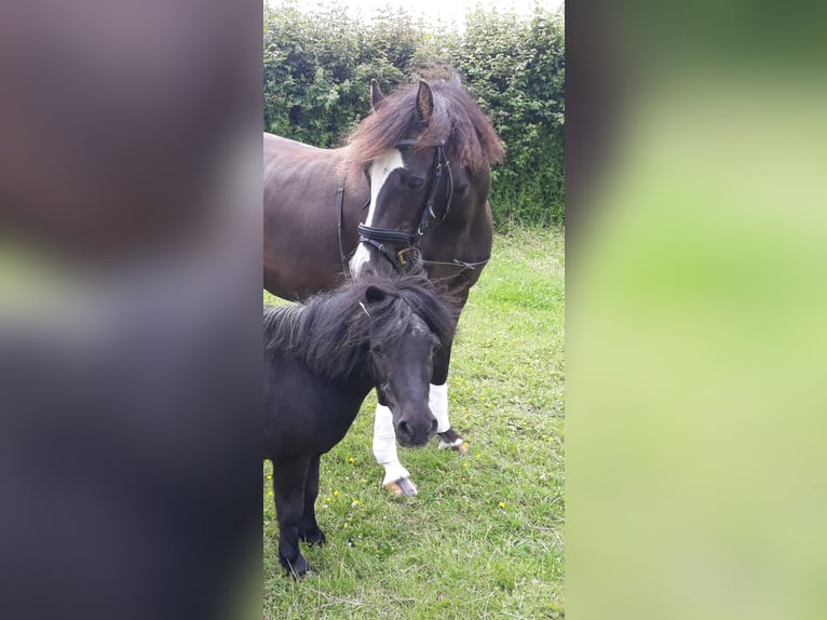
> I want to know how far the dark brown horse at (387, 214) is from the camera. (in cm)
About 287.1 cm.
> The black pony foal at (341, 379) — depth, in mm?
About 2998 mm.
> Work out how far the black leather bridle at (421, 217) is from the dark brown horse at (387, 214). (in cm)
About 12.3 cm.
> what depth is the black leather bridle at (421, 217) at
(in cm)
About 287.8 cm.
